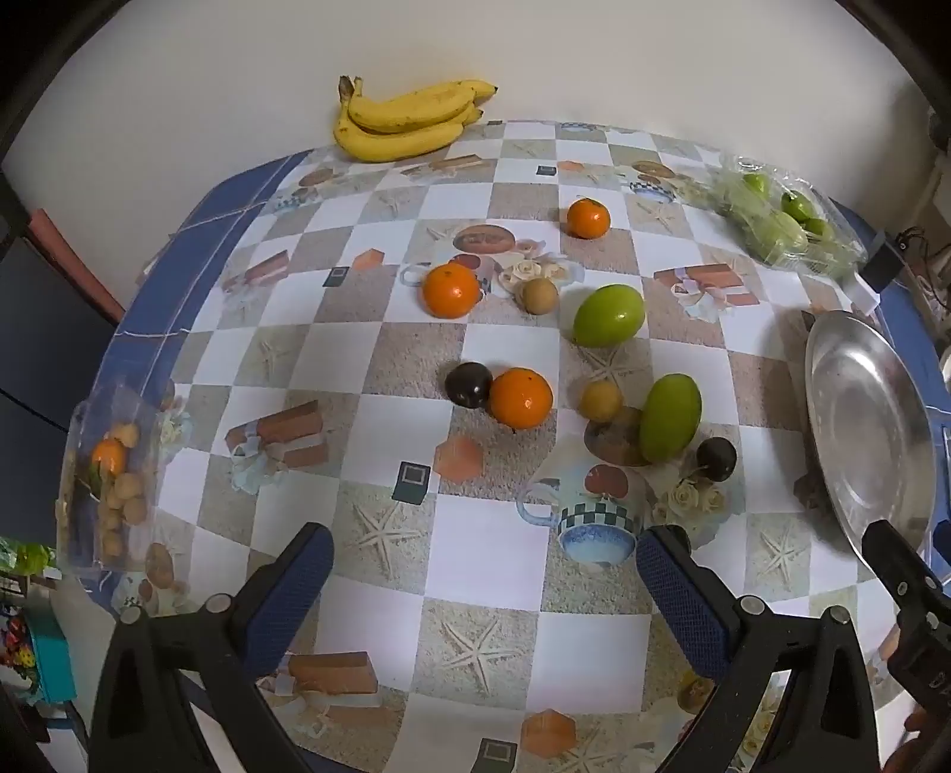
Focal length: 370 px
[request] Grasp planning: width of the orange at 520,395?
1. 128mm
2. 18mm
3. 35mm
4. 67mm
[reply] 3. 35mm
